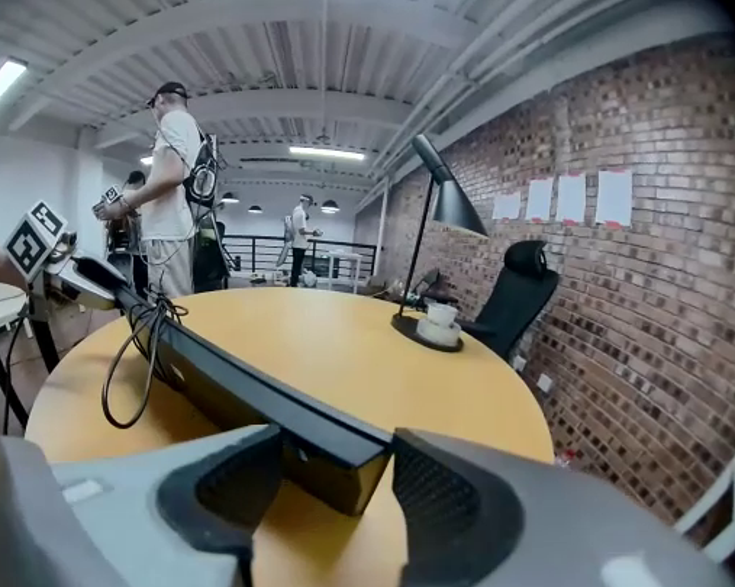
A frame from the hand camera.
Pick the farther one: point x=496, y=300 or point x=474, y=293.
Answer:
point x=474, y=293
Is point x=206, y=223 out past 2 m from the camera?
Answer:
no
Could you estimate how far point x=326, y=297 is from the camera?
Answer:
0.83 m
